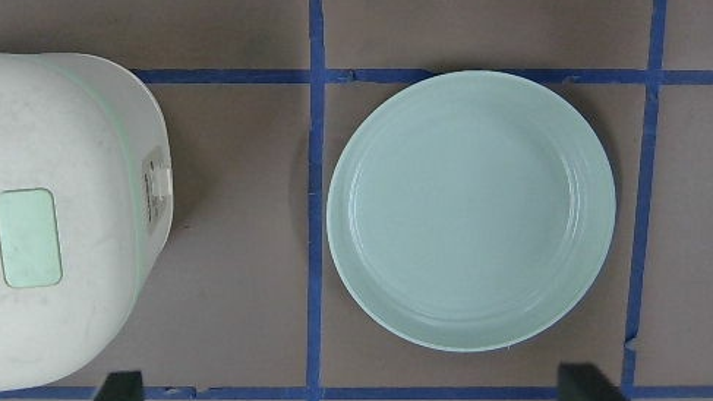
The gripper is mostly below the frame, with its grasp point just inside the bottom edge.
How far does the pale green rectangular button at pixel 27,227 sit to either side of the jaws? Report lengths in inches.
5.3 inches left
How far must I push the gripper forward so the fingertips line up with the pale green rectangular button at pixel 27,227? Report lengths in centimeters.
Around 14.6 centimeters
